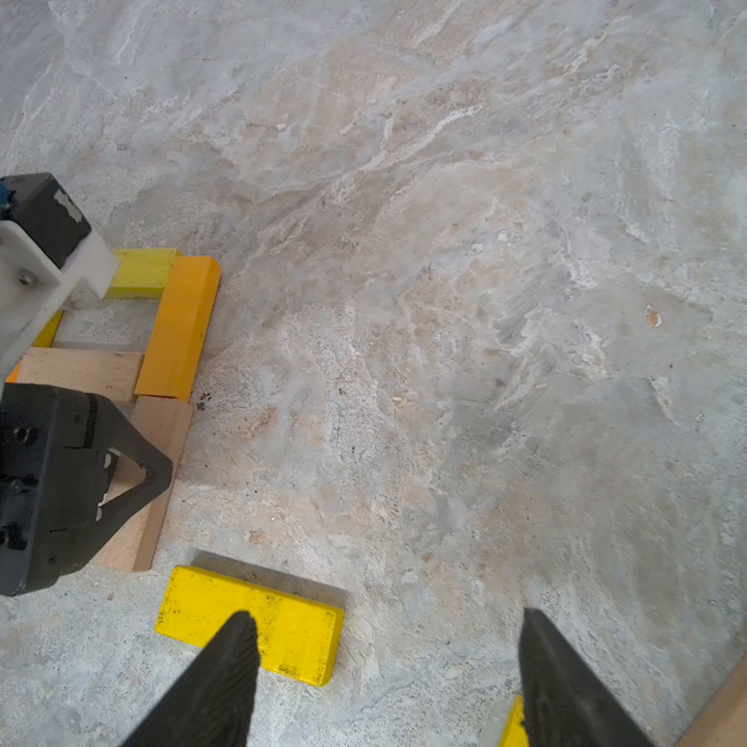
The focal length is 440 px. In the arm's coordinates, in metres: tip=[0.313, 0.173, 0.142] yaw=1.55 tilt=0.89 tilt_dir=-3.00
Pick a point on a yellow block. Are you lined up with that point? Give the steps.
Yellow block: pixel (297, 625)
Spot straight below the gripper: (437, 605)
Gap right in the picture ~ -0.066 m
Gap up in the picture ~ -0.008 m
Picture right, in the arm's axes = (cos(yaw), sin(yaw)) = (cos(1.55), sin(1.55)) = (0.021, 1.000)
Picture up, in the arm's axes = (-sin(yaw), cos(yaw)) = (-1.000, 0.021)
Move = gap right * picture right + gap up * picture up = -0.066 * (0.021, 1.000) + (-0.008) * (-1.000, 0.021) = (0.007, -0.066) m
New position = tip + move = (0.313, 0.173) + (0.007, -0.066) = (0.320, 0.107) m
Distance to move = sqrt(0.007**2 + (-0.066)**2) = 0.066 m
Lined up (within 0.02 m)? 0.066 >= 0.02, so no
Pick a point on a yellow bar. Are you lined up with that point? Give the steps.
Yellow bar: pixel (140, 279)
Spot straight below the gripper: (437, 605)
Gap right in the picture ~ -0.194 m
Gap up in the picture ~ 0.187 m
Picture right, in the arm's axes = (cos(yaw), sin(yaw)) = (cos(1.55), sin(1.55)) = (0.021, 1.000)
Picture up, in the arm's axes = (-sin(yaw), cos(yaw)) = (-1.000, 0.021)
Move = gap right * picture right + gap up * picture up = -0.194 * (0.021, 1.000) + 0.187 * (-1.000, 0.021) = (-0.191, -0.190) m
New position = tip + move = (0.313, 0.173) + (-0.191, -0.190) = (0.122, -0.017) m
Distance to move = sqrt((-0.191)**2 + (-0.190)**2) = 0.269 m
Lined up (within 0.02 m)? 0.269 >= 0.02, so no
